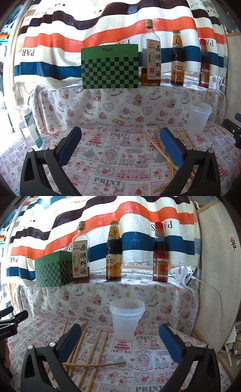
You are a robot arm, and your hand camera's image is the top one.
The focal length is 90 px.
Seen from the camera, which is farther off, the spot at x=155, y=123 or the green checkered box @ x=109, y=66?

The spot at x=155, y=123

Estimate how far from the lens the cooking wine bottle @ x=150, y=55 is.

10.4 inches

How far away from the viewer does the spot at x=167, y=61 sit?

13.0 inches

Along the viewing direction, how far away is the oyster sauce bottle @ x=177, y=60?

11.1 inches

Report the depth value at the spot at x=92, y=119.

13.1 inches

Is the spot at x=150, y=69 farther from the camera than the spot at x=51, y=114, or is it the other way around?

The spot at x=51, y=114

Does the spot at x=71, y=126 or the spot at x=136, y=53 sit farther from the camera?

The spot at x=71, y=126

